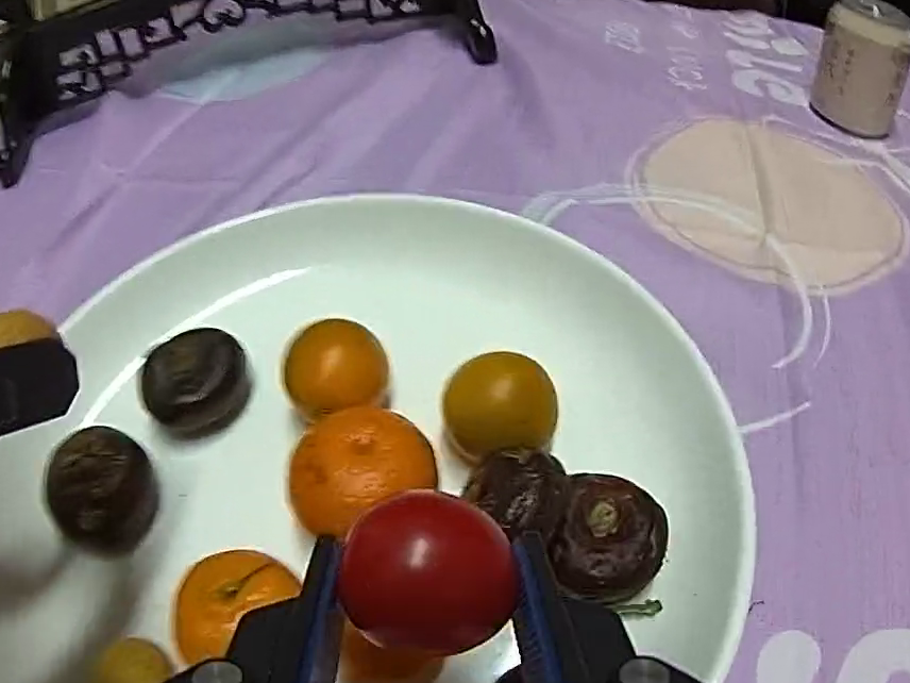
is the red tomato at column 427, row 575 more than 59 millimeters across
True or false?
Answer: false
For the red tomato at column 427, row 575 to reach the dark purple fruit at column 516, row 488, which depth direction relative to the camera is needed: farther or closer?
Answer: farther
